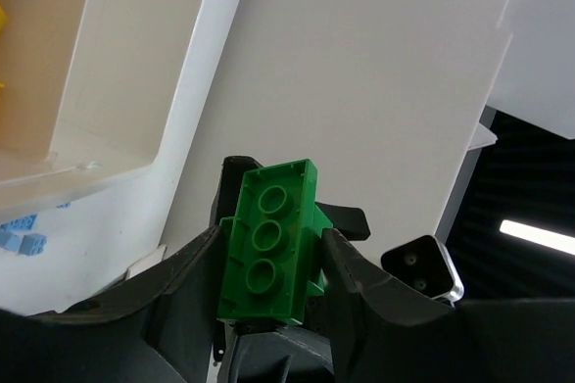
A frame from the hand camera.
If this photo were rotated 90 degrees counterclockwise, would the small blue lego at 32,244 end up nearer the top or bottom? Bottom
In a horizontally flipped copy of this photo, is the green lego at 274,229 to the right or left of the small blue lego at 32,244? Left
Suppose someone stood far beyond both objects, looking straight back toward the camera. Which would be farther from them, the green lego at 274,229 or the small blue lego at 32,244? The green lego
